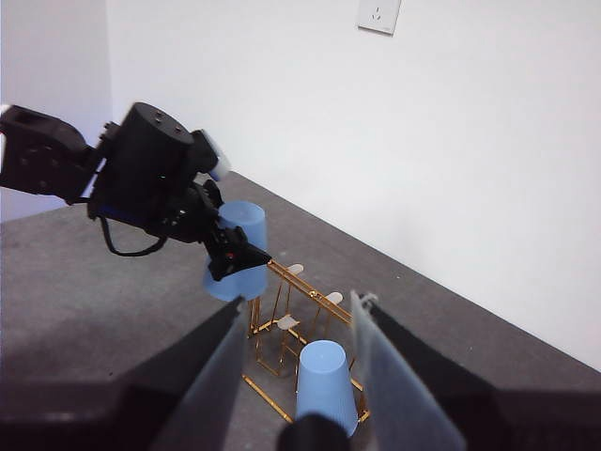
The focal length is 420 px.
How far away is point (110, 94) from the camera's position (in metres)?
1.33

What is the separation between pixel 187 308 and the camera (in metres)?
0.74

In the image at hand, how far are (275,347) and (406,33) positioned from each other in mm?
618

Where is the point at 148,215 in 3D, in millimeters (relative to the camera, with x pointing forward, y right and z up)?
(415, -156, 8)

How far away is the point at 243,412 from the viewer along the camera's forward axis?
0.59m

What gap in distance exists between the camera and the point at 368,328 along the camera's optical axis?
0.364 feet

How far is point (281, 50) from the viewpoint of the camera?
38.64 inches

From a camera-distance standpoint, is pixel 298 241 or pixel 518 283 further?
pixel 298 241

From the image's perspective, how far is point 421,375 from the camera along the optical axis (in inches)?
3.36

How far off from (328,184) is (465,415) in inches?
38.33

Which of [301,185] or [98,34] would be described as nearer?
[301,185]

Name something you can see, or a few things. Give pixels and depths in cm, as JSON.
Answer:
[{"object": "rack", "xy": [283, 324], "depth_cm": 56.2}]

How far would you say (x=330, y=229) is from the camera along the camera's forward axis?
3.429 ft

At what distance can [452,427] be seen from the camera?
70 millimetres

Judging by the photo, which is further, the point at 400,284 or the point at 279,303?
the point at 400,284

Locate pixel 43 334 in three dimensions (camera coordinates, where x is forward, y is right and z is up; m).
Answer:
(0.645, -0.401, -0.168)

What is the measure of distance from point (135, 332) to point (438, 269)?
61.3cm

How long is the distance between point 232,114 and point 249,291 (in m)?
0.72
